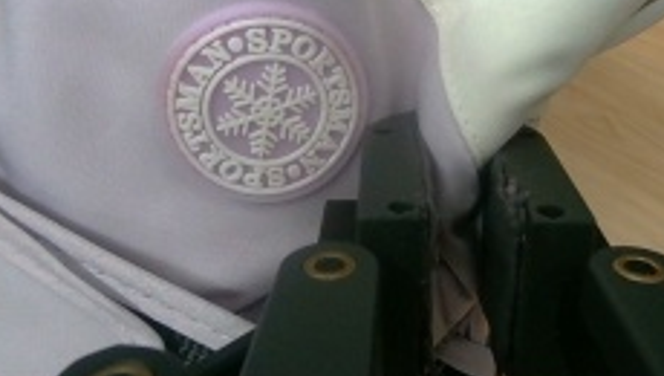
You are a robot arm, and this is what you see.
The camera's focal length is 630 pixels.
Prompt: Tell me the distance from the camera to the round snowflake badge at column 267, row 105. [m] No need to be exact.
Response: 0.09

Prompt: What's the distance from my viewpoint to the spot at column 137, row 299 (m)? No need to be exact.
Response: 0.10

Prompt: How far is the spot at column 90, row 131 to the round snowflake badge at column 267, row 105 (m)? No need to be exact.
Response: 0.03

